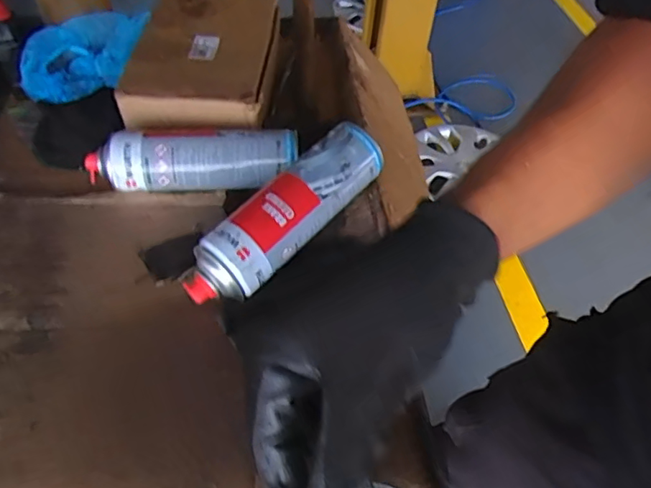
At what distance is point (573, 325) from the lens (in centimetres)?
53.2

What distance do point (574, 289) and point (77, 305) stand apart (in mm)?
478

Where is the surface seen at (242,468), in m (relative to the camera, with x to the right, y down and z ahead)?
(-0.062, 0.169, 0.407)

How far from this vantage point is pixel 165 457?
41.2 centimetres

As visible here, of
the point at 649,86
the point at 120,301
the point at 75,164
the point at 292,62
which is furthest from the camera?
the point at 292,62

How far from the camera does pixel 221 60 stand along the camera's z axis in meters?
0.66

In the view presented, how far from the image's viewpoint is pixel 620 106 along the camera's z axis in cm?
28.7

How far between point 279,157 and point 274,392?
37.3cm

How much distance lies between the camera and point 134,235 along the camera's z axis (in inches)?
21.64

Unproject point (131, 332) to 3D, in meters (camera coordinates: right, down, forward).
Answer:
(-0.172, 0.078, 0.481)

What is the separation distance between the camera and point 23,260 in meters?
0.52

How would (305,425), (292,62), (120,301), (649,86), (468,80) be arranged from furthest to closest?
(468,80) → (292,62) → (120,301) → (649,86) → (305,425)

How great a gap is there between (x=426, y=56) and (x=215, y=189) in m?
1.66

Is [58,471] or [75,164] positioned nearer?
[58,471]

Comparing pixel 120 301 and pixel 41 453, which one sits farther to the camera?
pixel 120 301

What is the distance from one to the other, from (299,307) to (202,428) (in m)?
0.23

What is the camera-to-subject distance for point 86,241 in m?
0.54

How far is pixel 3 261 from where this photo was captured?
51.8cm

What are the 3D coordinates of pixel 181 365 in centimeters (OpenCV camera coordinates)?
(-12.2, 10.3, 46.0)

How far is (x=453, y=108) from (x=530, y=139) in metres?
1.84

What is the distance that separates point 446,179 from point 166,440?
1.49 metres

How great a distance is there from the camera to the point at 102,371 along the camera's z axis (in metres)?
0.46

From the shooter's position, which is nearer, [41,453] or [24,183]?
[41,453]
